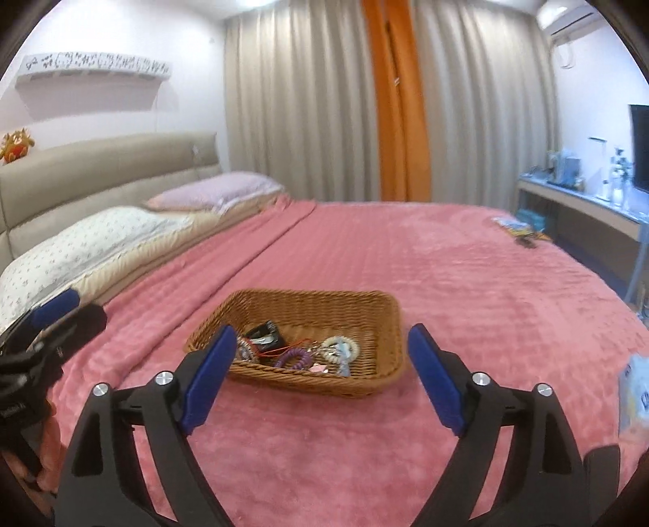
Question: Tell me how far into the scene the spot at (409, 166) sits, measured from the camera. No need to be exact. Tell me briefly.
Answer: Measured from the camera, the spot at (409, 166) is 181cm away.

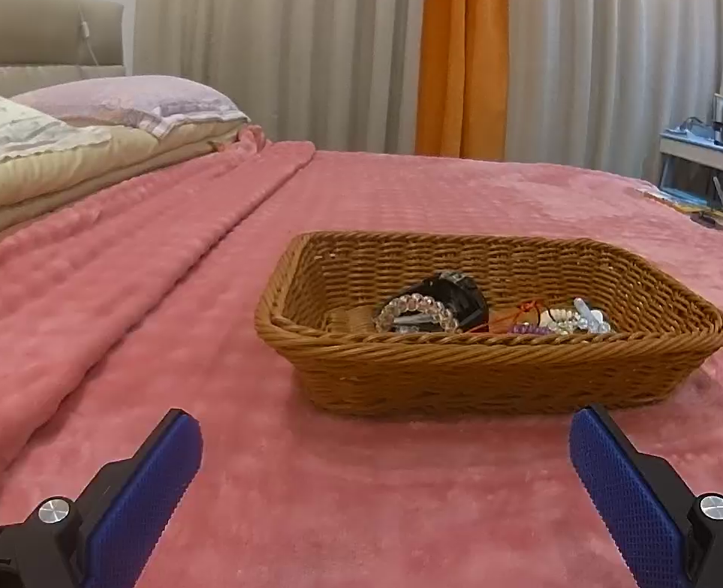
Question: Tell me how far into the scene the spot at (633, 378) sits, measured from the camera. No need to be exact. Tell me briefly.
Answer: Measured from the camera, the spot at (633, 378) is 23cm away.

